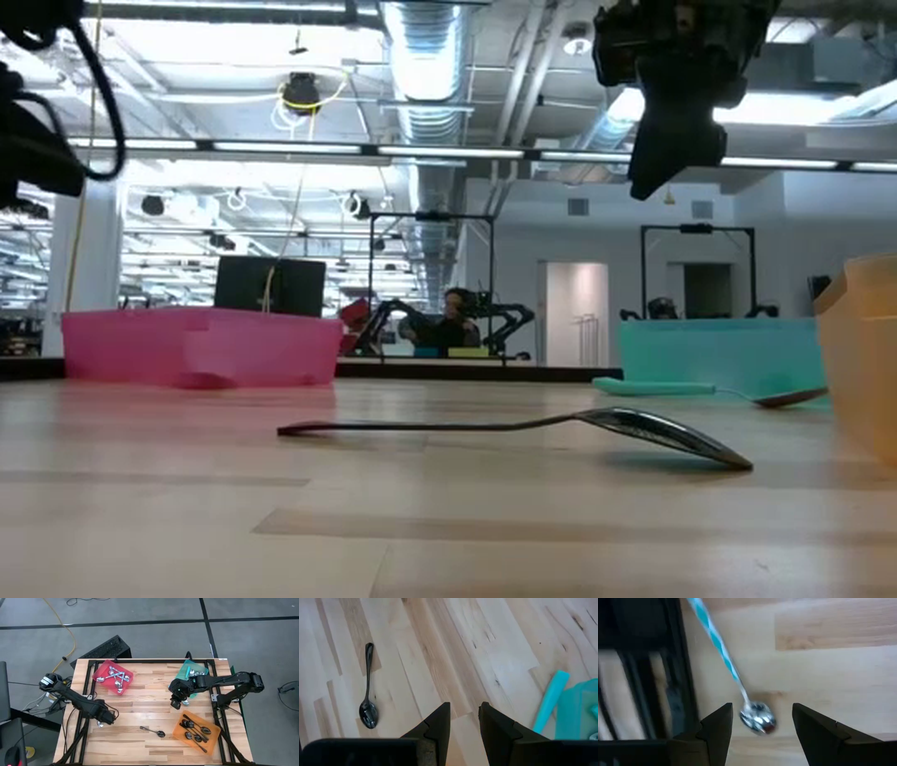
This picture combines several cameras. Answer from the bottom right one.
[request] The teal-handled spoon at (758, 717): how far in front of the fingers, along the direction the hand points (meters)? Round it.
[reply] roughly 0.05 m
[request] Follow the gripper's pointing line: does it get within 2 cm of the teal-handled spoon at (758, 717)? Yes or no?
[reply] no
